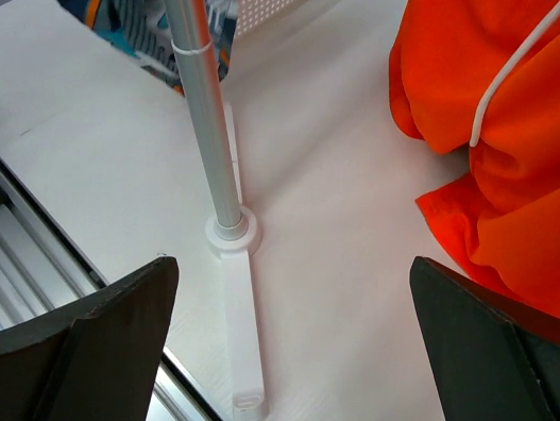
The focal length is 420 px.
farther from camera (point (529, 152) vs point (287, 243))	point (287, 243)
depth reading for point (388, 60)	592 millimetres
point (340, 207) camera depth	477 millimetres
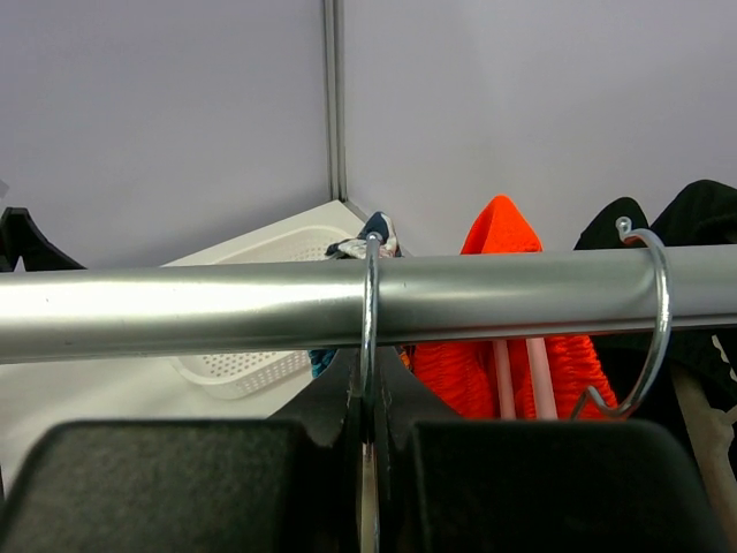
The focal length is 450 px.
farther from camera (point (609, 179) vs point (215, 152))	point (215, 152)
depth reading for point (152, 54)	686 millimetres
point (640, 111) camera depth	454 millimetres
